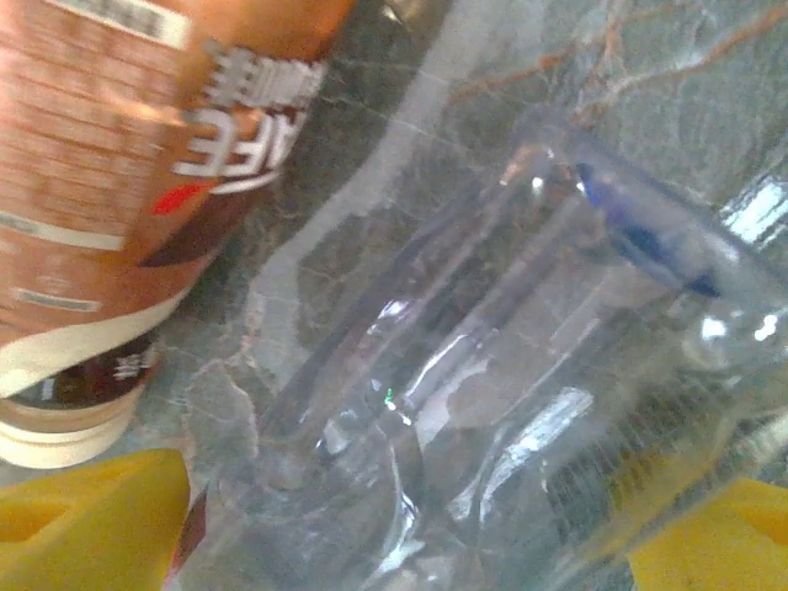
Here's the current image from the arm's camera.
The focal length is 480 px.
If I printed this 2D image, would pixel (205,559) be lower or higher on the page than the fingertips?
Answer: Lower
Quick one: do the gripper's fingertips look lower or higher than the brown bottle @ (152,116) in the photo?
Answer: Lower
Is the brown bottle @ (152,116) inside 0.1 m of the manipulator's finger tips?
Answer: Yes
